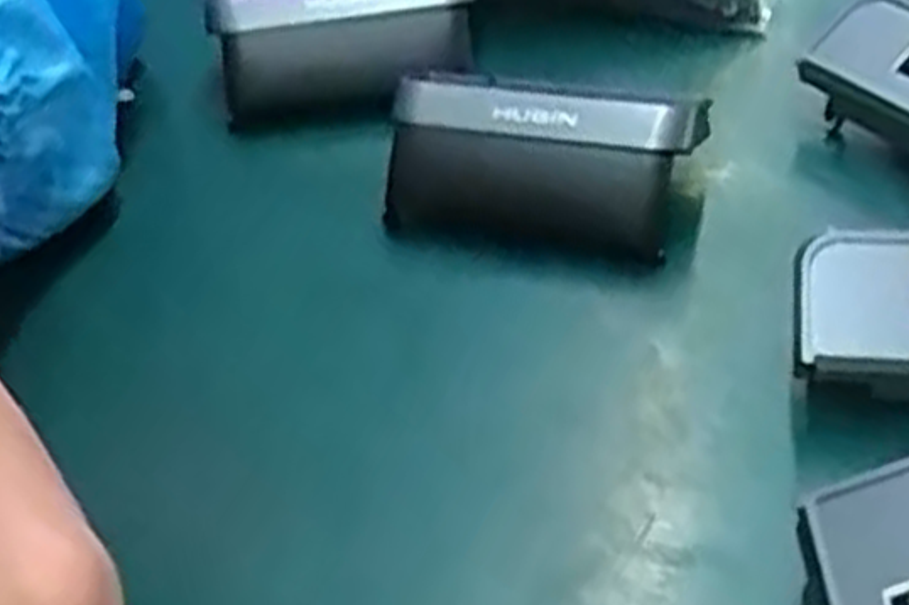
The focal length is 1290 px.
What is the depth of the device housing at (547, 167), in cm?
30.6
